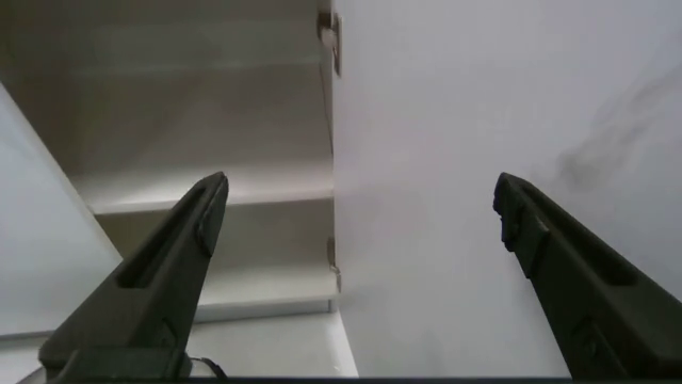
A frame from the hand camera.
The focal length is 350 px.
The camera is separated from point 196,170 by 55.7 cm.
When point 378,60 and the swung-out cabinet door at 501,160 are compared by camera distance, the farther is point 378,60.
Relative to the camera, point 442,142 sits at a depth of 19.5 cm.
